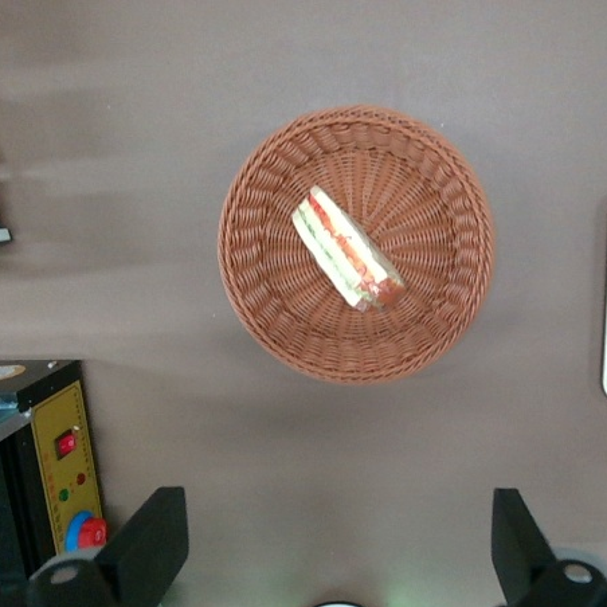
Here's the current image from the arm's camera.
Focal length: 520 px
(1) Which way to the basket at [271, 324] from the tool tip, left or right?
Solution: left
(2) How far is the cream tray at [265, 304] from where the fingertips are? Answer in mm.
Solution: not in the image
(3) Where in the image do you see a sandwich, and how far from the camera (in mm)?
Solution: [347, 251], 506 millimetres
